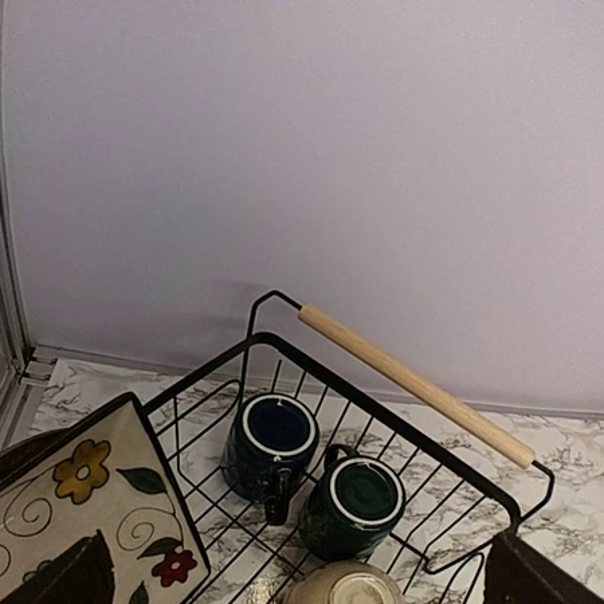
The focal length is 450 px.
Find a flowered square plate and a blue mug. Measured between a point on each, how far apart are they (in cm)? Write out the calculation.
Flowered square plate: at (101, 477), depth ≈ 28.1 cm
Blue mug: at (274, 436), depth ≈ 40.7 cm
Gap across the image ≈ 11.4 cm
Depth gap = 40.7 - 28.1 = 12.6 cm
Straight-line distance = √(gap across the image² + depth gap²) = √(11.4² + 12.6²) = 17.0 cm
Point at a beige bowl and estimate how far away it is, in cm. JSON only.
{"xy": [348, 603], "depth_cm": 32.3}
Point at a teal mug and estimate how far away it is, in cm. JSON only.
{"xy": [355, 506], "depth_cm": 37.1}
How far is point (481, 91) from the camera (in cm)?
36.6
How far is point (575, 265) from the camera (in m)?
0.51
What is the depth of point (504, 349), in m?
0.60
